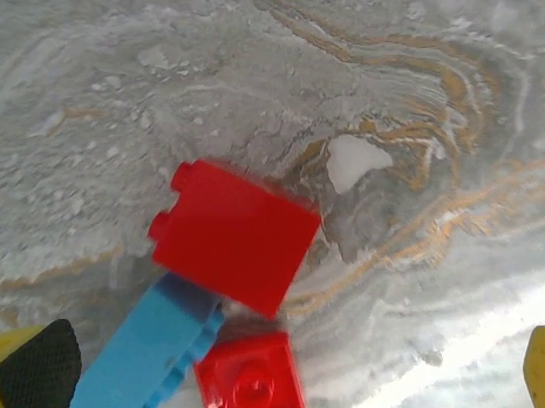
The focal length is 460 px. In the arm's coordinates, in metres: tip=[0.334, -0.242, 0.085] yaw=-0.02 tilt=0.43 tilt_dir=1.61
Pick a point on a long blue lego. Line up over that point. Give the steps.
Long blue lego: pixel (174, 324)
Spot straight below the gripper: (302, 278)
Error right in the picture ≈ -0.035 m
Error up in the picture ≈ -0.006 m
Picture right, in the arm's axes = (cos(yaw), sin(yaw)) = (cos(-0.02), sin(-0.02)) = (1.000, -0.020)
Picture up, in the arm's axes = (-sin(yaw), cos(yaw)) = (0.020, 1.000)
Move = error right × picture right + error up × picture up = -0.035 × (1.000, -0.020) + (-0.006) × (0.020, 1.000) = (-0.035, -0.005) m
New position = tip + move = (0.334, -0.242) + (-0.035, -0.005) = (0.299, -0.247) m
Length of the move = √((-0.035)² + (-0.005)²) = 0.035 m
Already lined up (within 0.02 m)? 0.035 ≥ 0.02, so no
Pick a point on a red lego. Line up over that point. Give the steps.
Red lego: pixel (236, 237)
Spot straight below the gripper: (302, 278)
Error right in the picture ≈ -0.017 m
Error up in the picture ≈ 0.019 m
Picture right, in the arm's axes = (cos(yaw), sin(yaw)) = (cos(-0.02), sin(-0.02)) = (1.000, -0.020)
Picture up, in the arm's axes = (-sin(yaw), cos(yaw)) = (0.020, 1.000)
Move = error right × picture right + error up × picture up = -0.017 × (1.000, -0.020) + 0.019 × (0.020, 1.000) = (-0.017, 0.019) m
New position = tip + move = (0.334, -0.242) + (-0.017, 0.019) = (0.317, -0.223) m
Length of the move = √((-0.017)² + 0.019²) = 0.025 m
Already lined up (within 0.02 m)? 0.025 ≥ 0.02, so no
